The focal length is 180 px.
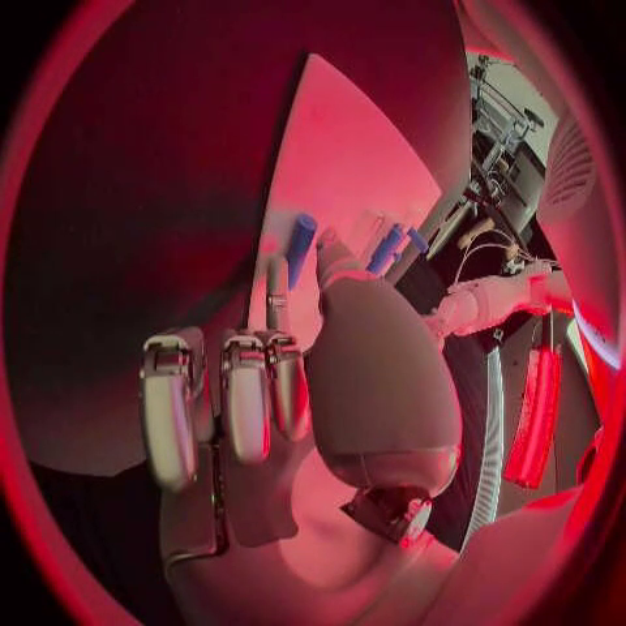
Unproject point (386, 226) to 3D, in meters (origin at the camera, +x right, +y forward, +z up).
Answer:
(0.087, 0.175, 0.077)

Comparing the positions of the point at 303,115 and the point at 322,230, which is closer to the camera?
the point at 303,115

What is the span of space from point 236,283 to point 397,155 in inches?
6.49

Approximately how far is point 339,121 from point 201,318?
143 millimetres

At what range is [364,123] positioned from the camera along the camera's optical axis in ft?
0.277

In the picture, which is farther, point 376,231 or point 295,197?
point 376,231

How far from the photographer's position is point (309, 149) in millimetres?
81

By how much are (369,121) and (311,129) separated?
4.8 cm

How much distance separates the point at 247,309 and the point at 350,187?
121 millimetres

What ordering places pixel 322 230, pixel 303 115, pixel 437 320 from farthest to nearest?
1. pixel 437 320
2. pixel 322 230
3. pixel 303 115

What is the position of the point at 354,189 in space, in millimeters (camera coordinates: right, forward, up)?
(37, 126, 80)

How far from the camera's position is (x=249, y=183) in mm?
79

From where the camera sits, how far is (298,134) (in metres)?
0.071

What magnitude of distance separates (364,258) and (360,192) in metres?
0.084

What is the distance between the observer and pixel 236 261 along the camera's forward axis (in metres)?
0.110

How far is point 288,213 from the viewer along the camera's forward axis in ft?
0.345

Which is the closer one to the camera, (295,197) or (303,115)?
(303,115)

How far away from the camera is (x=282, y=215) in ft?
0.339

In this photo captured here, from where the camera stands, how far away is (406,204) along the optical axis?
0.662 feet

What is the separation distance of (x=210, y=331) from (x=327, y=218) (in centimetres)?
12.5

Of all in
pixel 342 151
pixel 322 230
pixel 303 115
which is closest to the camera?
pixel 303 115

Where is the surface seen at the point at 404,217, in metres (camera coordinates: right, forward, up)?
(0.147, 0.228, 0.117)

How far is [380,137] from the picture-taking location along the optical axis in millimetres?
99
